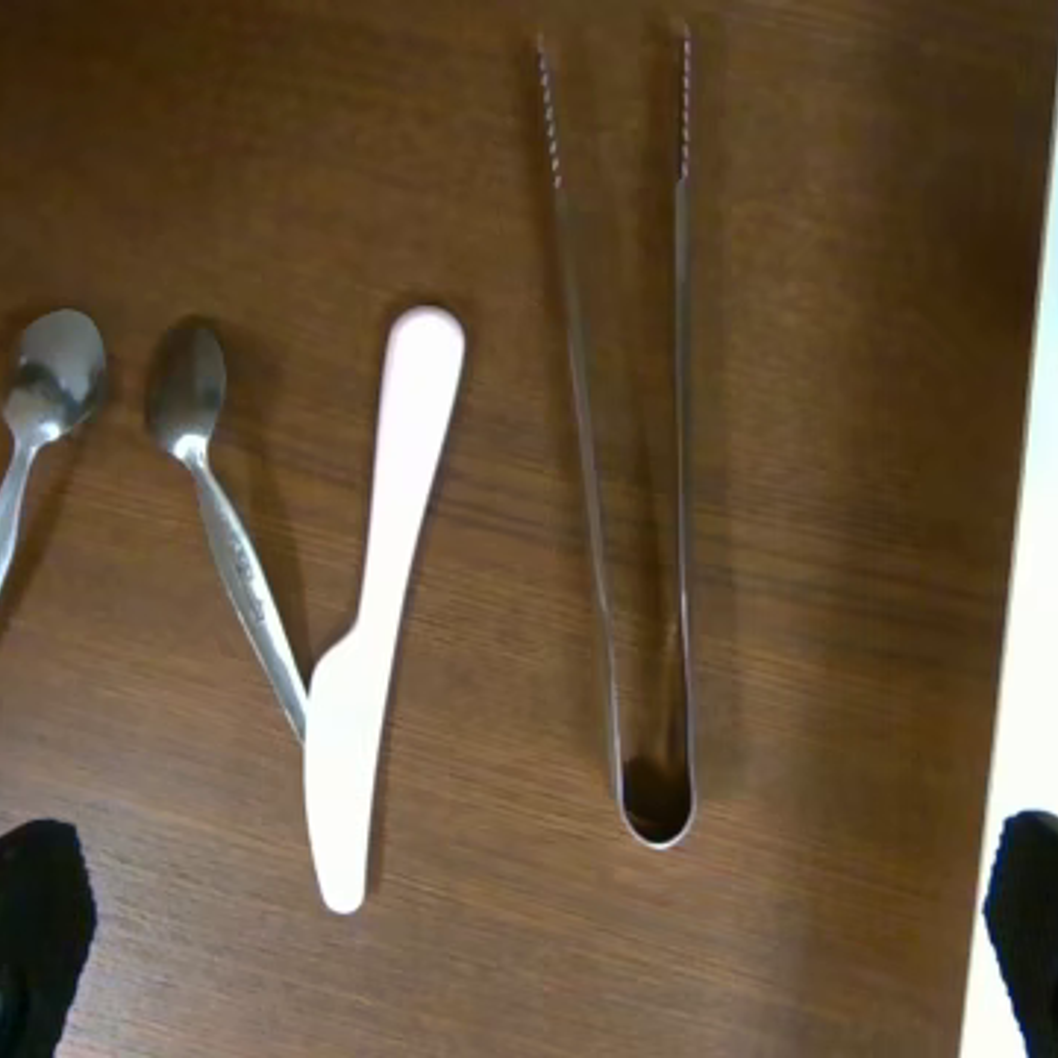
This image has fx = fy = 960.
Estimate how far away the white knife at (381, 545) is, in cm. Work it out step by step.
Real size ≈ 17.0 cm
Opposite edges: (319, 881), (426, 306)
Size in the image = √((426 − 319)² + (881 − 306)²) = 585 px
Distance from the camera = focal length × real size ÷ size in the image = 960 × 17.0 ÷ 585 = 27.9 cm
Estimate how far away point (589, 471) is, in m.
0.28
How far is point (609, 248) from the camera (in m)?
0.28
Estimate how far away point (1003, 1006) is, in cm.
21.8
